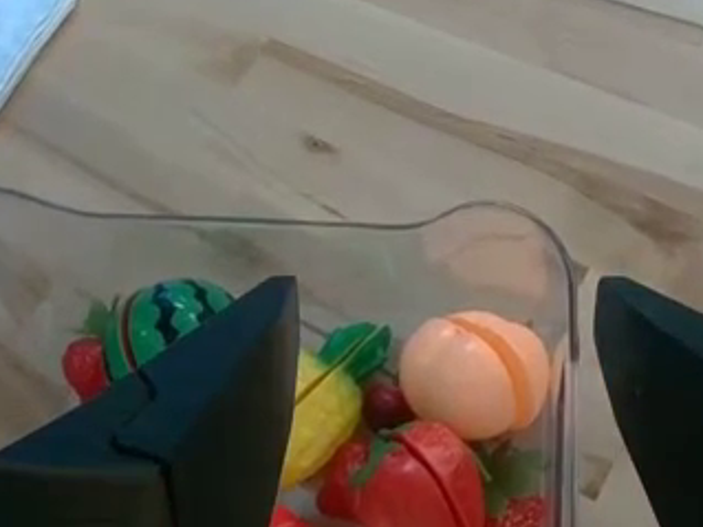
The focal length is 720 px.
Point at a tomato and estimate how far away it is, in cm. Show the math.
Location: (417, 484)
Edge pixels: (355, 496), (481, 496)
Size in pixels = 481 − 355 = 126 px
Actual size ≈ 4.5 cm
Distance = focal length × actual size / size in pixels = 720 × 4.5 / 126 = 25.7 cm
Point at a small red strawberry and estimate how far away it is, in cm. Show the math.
Location: (349, 459)
Edge pixels: (333, 517), (349, 441)
Size in pixels = √((349 − 333)² + (517 − 441)²) = 78 px
Actual size ≈ 3.1 cm
Distance = focal length × actual size / size in pixels = 720 × 3.1 / 78 = 28.6 cm
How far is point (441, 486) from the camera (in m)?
0.249
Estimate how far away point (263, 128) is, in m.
0.399
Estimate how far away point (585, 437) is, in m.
0.296
